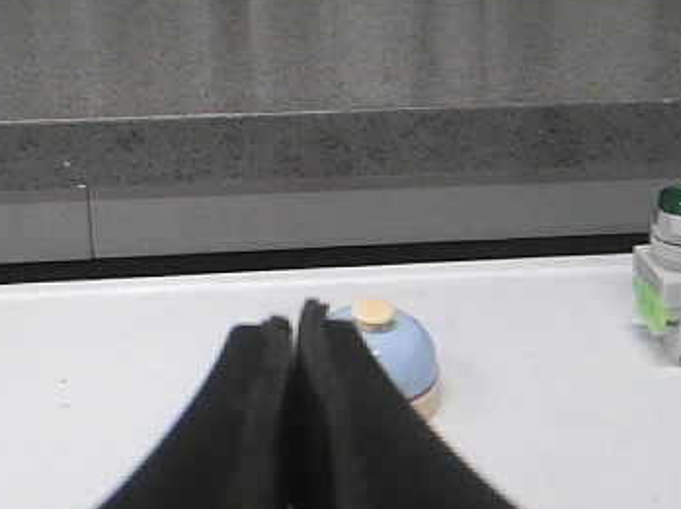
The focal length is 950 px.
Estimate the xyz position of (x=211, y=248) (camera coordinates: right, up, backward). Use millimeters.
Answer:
(-75, 3, -552)

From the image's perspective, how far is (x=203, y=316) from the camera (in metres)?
0.508

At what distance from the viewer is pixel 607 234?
0.577 m

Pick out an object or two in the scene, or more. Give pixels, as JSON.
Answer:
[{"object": "bell", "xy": [391, 359]}]

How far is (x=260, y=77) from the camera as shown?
0.565m

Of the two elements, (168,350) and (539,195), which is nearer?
(168,350)

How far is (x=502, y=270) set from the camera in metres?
0.558

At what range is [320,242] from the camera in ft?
1.835

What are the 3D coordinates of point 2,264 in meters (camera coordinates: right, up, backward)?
(-0.194, -0.006, -0.544)

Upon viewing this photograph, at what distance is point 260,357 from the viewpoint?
0.110 meters

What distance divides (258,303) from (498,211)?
151 mm

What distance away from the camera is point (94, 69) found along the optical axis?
0.574 m

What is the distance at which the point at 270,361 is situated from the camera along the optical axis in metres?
0.109

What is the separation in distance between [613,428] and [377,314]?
113 mm

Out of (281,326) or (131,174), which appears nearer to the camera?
(281,326)

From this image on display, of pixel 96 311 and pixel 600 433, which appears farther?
pixel 96 311

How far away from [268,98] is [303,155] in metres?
0.040

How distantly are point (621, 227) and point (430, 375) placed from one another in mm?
197
